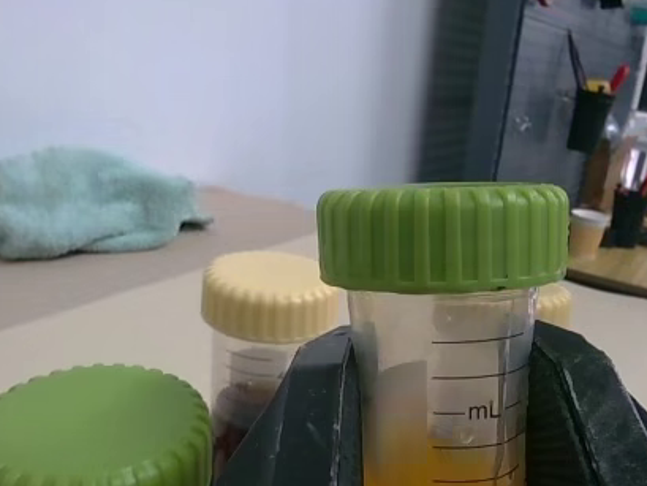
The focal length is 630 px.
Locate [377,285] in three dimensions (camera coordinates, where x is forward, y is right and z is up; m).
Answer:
(0.074, 0.006, -0.005)

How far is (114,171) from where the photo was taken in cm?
54.9

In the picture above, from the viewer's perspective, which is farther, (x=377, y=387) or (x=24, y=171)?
(x=24, y=171)

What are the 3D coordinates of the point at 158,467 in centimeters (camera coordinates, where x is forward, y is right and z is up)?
(9.1, -2.4, -3.3)

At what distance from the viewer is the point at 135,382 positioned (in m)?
0.109

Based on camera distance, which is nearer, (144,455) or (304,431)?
(304,431)

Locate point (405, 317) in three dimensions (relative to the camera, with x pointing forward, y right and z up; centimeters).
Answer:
(7.7, 1.0, -0.9)

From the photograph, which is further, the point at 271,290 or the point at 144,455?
the point at 271,290

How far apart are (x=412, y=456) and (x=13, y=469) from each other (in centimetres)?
5.5

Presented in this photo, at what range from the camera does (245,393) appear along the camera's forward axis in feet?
0.536

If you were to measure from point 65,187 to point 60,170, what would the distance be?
0.59 inches

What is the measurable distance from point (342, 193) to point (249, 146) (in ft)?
2.482

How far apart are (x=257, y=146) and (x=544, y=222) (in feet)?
2.537

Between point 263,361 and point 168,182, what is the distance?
0.425m

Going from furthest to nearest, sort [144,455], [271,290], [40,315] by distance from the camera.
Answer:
1. [40,315]
2. [271,290]
3. [144,455]

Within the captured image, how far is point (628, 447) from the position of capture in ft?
0.200

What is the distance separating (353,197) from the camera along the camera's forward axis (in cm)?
7.4

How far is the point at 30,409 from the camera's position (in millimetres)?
100

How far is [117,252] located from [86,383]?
447 mm

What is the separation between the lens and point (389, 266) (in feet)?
0.236

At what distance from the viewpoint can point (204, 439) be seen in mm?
100

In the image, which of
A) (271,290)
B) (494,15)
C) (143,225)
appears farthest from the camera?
(494,15)

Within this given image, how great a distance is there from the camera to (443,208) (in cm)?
6.9
